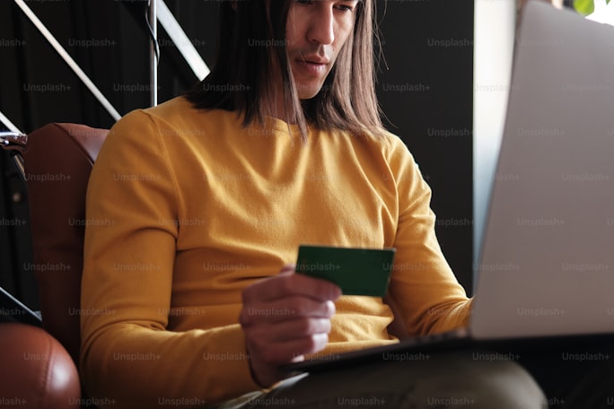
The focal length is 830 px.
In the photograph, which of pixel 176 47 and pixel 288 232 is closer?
pixel 288 232

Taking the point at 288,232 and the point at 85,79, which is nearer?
the point at 288,232

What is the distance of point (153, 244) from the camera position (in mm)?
1044

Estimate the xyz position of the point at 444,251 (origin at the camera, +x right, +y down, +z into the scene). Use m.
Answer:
(0.45, 0.16, 2.72)

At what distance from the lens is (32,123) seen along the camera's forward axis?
300 centimetres

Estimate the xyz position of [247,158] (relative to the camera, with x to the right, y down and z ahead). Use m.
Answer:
(-0.08, -0.07, 1.19)

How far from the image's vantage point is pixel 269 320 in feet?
2.64

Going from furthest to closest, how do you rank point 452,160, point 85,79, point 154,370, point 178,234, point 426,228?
point 452,160 → point 85,79 → point 426,228 → point 178,234 → point 154,370

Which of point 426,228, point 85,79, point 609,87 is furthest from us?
point 85,79

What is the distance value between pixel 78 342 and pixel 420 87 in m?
1.87

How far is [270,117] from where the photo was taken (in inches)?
49.5

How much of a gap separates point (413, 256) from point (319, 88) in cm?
30

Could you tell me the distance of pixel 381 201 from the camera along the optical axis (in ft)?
4.19

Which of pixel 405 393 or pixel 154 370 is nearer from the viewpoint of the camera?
pixel 405 393

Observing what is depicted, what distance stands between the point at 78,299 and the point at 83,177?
0.16 metres

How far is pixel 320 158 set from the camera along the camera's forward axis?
126cm

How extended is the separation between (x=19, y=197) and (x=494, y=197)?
2412mm

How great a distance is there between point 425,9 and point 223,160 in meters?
1.76

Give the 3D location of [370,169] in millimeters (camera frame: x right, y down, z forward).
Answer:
(101, -56, 1325)

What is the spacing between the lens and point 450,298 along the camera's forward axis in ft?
4.16

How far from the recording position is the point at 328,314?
79cm

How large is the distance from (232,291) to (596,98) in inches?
21.6

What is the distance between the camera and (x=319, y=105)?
1352 millimetres
